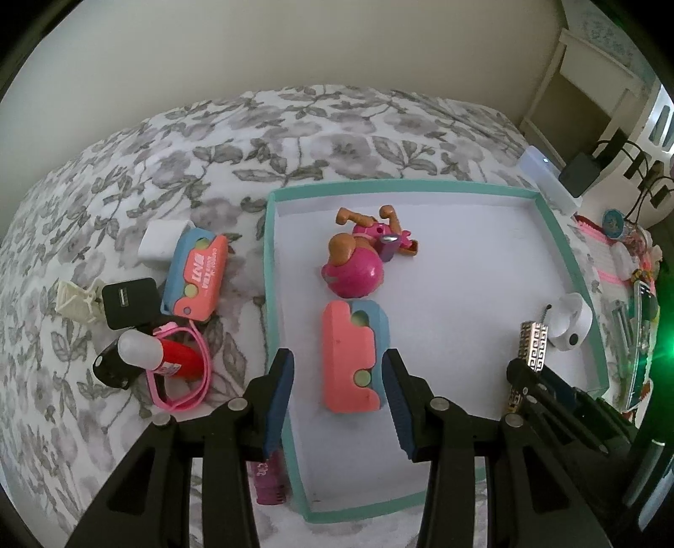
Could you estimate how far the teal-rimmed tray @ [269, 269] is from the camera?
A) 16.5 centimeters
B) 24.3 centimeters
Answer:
A)
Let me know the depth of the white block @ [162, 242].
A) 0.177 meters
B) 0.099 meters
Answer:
A)
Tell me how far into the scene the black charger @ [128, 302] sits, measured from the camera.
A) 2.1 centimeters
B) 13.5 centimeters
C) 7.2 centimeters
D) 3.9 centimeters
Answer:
B)
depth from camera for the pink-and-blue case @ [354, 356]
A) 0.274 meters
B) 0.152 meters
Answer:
B)
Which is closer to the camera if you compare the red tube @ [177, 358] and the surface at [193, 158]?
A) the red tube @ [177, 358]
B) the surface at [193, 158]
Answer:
A)
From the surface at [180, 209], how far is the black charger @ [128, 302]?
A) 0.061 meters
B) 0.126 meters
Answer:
B)
